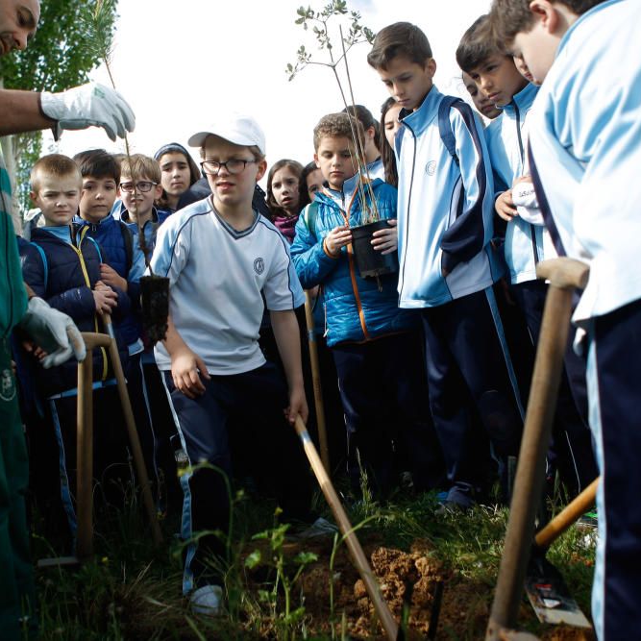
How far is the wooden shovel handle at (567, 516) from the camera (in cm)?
192.9
